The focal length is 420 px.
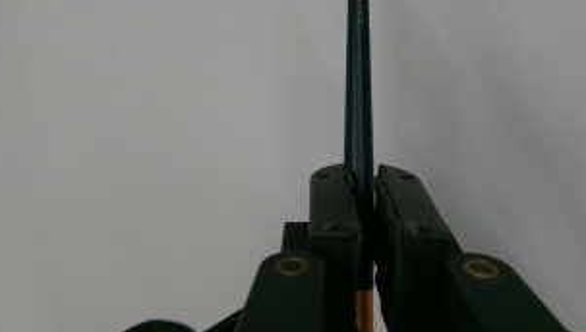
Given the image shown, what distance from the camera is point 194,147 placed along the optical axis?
176mm

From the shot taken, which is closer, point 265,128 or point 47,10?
point 265,128

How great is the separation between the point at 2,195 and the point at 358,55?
0.167m

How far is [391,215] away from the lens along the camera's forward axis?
0.081 meters

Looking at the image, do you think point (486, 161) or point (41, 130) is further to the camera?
point (41, 130)

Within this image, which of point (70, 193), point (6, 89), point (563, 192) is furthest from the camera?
point (6, 89)

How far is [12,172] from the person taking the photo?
7.42 inches

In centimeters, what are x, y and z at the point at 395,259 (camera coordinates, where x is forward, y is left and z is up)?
(7.5, -1.9, -1.7)

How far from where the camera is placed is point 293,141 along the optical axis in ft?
0.554

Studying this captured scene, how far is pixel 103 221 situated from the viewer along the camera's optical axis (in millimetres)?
174

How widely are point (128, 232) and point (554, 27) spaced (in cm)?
19.0

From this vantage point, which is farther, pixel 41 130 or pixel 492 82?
pixel 41 130

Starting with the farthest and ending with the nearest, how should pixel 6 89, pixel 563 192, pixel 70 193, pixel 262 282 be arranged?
pixel 6 89
pixel 70 193
pixel 563 192
pixel 262 282

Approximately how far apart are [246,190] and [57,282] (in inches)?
3.29

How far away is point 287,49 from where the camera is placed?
0.595ft

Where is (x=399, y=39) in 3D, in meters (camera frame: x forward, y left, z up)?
(0.173, -0.045, 0.053)

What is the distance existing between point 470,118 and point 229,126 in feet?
0.317

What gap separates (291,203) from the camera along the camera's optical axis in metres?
0.162

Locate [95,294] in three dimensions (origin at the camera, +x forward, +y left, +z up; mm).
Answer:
(166, 76, -50)

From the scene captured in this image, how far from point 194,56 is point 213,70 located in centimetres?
1.2

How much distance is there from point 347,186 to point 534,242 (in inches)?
3.62

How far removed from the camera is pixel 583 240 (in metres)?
0.140

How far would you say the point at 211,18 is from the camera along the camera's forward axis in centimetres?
19.3
